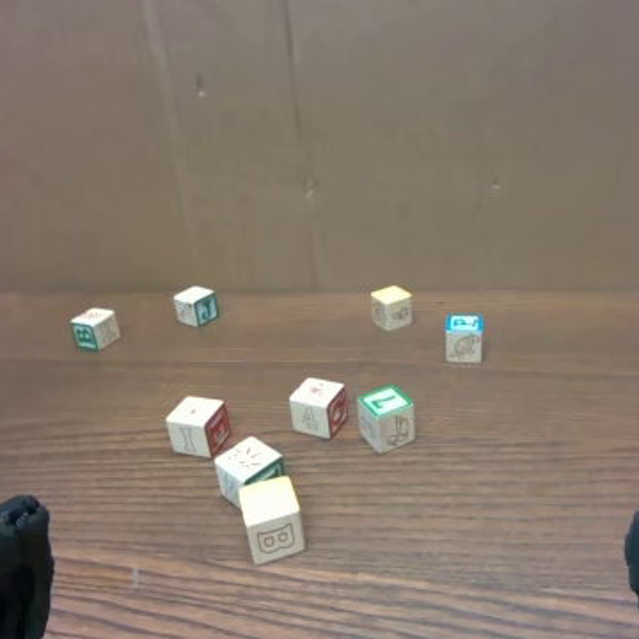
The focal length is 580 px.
The pale yellow cube near x=270, y=504 lies ahead of the gripper tips, along the gripper axis, by 171 mm.
With respect to the fingers, the pale yellow cube near x=270, y=504 is located on the left.
